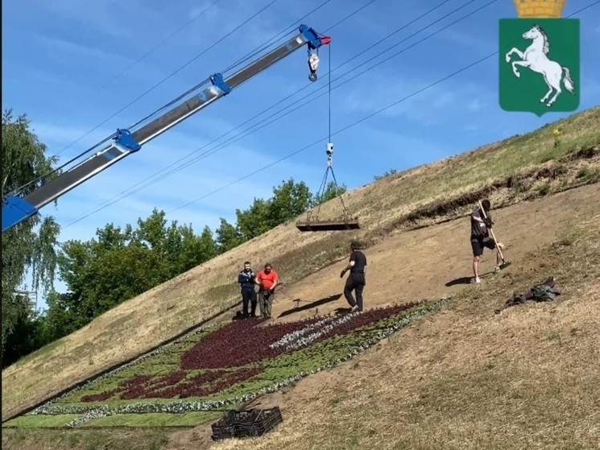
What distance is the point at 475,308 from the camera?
51.5ft

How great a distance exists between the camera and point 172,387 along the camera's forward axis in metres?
17.7

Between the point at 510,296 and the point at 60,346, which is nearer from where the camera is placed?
the point at 510,296

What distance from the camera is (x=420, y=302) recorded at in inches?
749

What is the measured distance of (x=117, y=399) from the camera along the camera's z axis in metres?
18.2

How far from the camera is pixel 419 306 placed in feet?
60.2

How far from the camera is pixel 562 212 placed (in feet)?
74.9

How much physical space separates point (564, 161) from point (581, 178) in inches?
105

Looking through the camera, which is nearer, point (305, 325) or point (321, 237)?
point (305, 325)

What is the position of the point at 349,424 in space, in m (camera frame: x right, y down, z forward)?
(0.71, 2.89, 11.31)

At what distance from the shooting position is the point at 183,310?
1306 inches

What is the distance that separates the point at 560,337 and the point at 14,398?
808 inches

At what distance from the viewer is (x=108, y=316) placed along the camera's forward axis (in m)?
41.3

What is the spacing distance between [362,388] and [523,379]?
2.96 m

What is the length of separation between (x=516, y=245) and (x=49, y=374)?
18270 mm

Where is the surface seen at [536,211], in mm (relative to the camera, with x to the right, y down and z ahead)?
(7385, -427, 24426)

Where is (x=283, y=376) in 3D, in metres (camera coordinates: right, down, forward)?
(-0.34, 3.02, 15.61)

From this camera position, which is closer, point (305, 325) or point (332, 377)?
point (332, 377)

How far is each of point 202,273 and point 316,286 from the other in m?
18.9

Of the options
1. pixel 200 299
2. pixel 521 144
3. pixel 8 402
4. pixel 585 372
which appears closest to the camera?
pixel 585 372

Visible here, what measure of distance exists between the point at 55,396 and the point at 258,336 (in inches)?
243

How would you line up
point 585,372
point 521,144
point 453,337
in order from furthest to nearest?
1. point 521,144
2. point 453,337
3. point 585,372

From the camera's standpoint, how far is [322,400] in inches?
510
